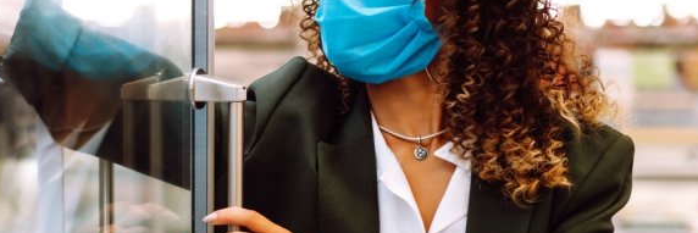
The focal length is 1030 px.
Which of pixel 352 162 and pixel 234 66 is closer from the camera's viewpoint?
pixel 352 162

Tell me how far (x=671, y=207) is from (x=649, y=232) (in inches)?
6.7

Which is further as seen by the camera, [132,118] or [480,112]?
[480,112]

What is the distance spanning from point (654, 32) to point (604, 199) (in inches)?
115

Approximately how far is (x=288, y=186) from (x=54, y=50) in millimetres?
628

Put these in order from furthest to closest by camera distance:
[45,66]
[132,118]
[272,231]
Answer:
[272,231]
[132,118]
[45,66]

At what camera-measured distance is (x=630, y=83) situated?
163 inches

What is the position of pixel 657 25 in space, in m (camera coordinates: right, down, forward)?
(1.20, -0.37, 4.30)

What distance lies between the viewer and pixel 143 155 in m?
1.08

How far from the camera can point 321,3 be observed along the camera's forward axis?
1.44 metres

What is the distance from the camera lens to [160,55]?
1.12 m

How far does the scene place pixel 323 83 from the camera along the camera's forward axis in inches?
60.5

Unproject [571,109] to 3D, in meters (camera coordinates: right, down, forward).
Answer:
(0.32, -0.01, 1.59)

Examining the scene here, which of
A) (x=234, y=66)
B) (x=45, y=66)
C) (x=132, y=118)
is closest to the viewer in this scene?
(x=45, y=66)

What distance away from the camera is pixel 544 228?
1.49 metres

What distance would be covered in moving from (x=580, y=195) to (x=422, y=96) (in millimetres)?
255

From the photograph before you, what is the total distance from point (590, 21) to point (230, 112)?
333 centimetres

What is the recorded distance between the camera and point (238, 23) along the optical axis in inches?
171

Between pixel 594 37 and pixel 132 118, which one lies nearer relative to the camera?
pixel 132 118

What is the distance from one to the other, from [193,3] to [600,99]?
27.5 inches

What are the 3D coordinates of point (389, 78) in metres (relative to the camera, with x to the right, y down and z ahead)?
(0.06, -0.05, 1.47)

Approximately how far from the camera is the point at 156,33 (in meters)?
1.11

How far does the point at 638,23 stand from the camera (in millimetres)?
4304
